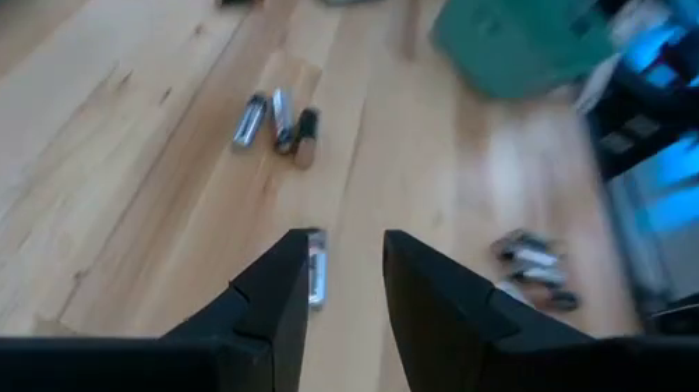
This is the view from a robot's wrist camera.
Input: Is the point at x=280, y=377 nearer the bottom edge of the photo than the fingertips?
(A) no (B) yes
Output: B
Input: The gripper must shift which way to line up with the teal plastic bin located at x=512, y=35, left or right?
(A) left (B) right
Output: B
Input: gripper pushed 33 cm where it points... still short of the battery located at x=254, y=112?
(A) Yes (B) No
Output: B
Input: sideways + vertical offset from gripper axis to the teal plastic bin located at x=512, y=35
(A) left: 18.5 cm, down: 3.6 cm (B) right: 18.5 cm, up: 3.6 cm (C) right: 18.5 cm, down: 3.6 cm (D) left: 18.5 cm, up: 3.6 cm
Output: B
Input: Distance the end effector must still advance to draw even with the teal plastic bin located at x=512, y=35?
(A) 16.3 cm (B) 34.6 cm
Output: B
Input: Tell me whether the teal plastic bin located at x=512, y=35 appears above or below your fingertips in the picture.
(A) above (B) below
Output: A
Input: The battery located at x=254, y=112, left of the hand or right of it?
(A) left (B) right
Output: A
